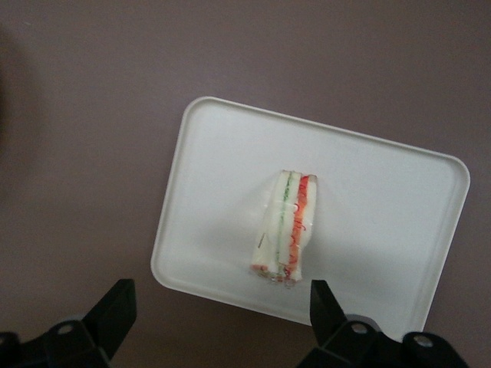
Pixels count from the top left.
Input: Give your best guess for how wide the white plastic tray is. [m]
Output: 0.266 metres
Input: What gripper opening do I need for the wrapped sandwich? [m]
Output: 0.061 metres
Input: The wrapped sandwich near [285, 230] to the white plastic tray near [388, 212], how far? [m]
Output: 0.149 metres
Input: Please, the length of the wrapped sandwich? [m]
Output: 0.138 metres
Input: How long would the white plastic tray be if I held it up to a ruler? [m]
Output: 0.381 metres
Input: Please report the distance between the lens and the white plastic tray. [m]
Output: 0.389 metres
